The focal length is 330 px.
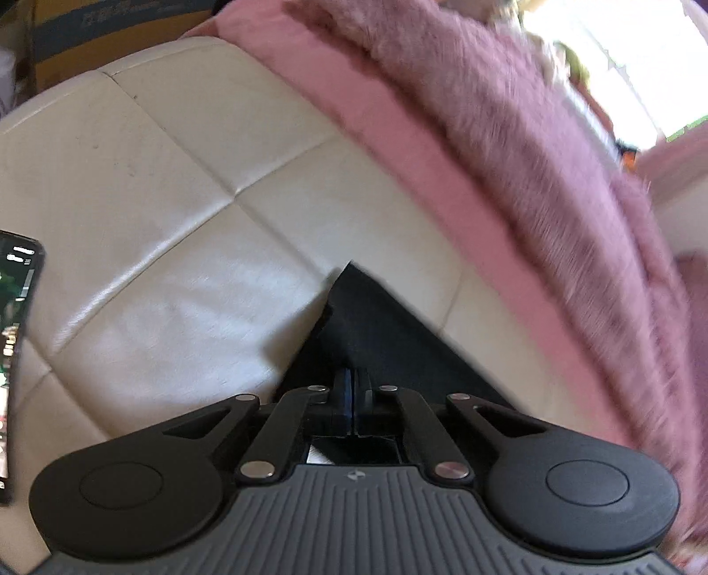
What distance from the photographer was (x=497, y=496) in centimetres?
5.0

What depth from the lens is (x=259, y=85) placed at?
27.8cm

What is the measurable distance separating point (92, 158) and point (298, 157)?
18.0cm

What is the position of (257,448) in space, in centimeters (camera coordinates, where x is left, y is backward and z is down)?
(2.2, -6.7, 3.4)

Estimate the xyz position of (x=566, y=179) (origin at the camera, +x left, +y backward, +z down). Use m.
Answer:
(-0.287, -0.356, -0.163)

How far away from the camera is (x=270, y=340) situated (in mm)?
206

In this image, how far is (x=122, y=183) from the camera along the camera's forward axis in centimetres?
17.7

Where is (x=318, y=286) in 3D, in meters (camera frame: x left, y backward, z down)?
(0.026, -0.239, -0.009)

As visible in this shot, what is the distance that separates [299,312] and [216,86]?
23.6cm

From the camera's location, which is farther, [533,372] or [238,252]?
[533,372]

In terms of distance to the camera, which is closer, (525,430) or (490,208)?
(525,430)

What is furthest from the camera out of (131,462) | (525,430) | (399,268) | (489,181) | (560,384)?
(560,384)

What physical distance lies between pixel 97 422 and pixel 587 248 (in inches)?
21.20

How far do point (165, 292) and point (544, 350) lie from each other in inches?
17.97

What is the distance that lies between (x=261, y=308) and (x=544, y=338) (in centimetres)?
38.8

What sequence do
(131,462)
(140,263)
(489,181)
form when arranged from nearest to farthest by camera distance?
(131,462) < (140,263) < (489,181)

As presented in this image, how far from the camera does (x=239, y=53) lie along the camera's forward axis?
279 mm

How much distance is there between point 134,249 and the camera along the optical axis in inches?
6.80

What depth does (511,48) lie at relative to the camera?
1105 mm

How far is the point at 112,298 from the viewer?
158 millimetres

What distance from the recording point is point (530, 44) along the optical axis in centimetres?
122.3

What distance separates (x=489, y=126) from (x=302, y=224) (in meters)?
0.248

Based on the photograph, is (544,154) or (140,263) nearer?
(140,263)
